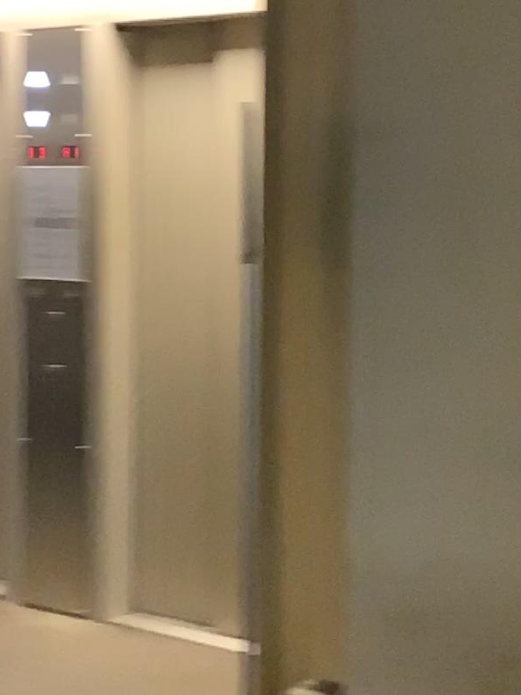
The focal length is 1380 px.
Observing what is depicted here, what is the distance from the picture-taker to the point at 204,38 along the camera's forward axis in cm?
488

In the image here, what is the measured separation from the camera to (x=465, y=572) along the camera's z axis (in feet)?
11.1

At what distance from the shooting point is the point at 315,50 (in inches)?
146

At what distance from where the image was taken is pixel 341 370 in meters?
3.58

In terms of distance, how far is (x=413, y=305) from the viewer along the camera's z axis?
340cm

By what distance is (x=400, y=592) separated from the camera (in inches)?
138

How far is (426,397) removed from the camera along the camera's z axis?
11.2 ft

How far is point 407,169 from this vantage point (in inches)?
133

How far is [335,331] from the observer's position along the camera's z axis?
11.9 feet
